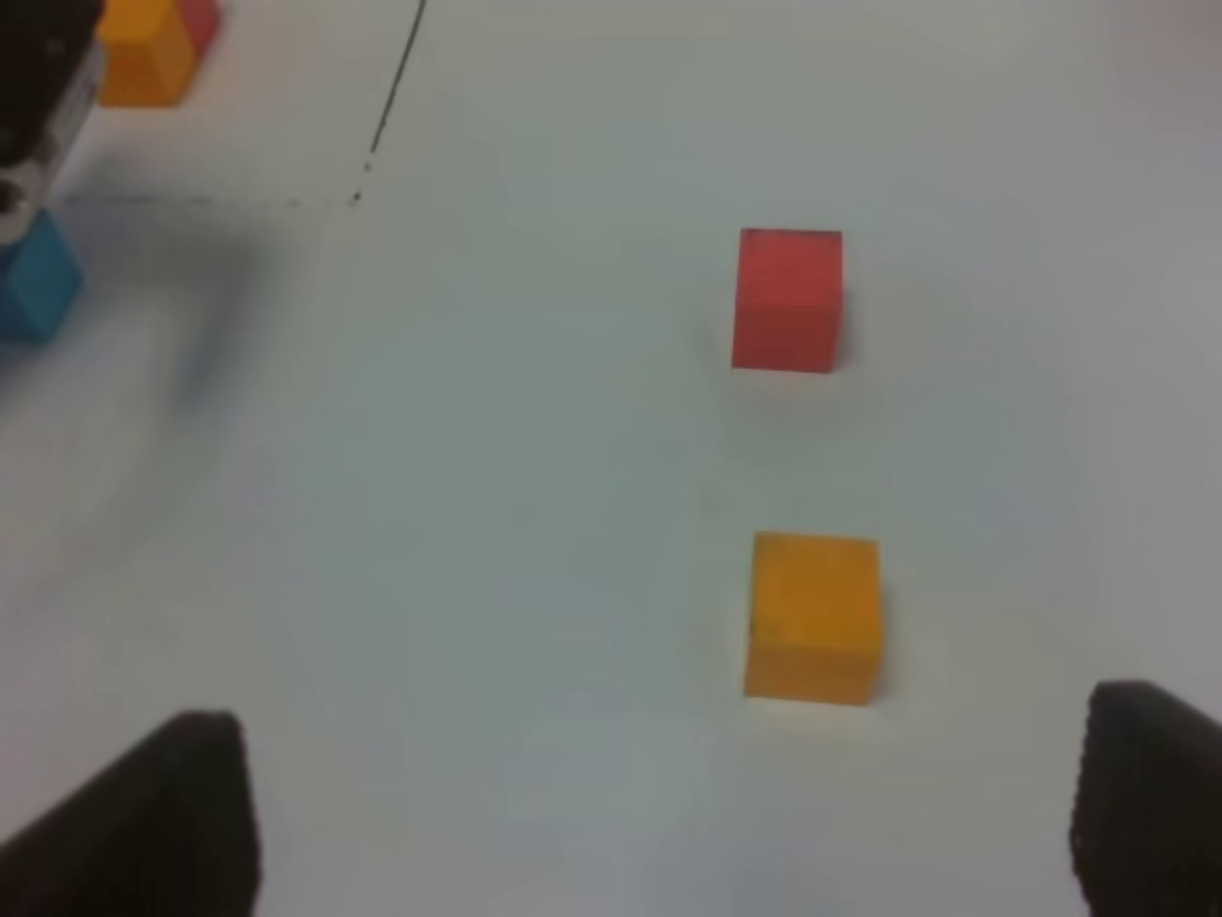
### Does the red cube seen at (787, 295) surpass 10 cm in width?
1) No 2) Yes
1) No

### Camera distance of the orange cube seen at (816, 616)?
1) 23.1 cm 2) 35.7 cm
2) 35.7 cm

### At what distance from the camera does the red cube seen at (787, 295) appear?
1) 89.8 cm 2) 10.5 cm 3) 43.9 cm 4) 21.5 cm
3) 43.9 cm

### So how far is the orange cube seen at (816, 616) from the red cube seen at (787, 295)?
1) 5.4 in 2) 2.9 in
1) 5.4 in

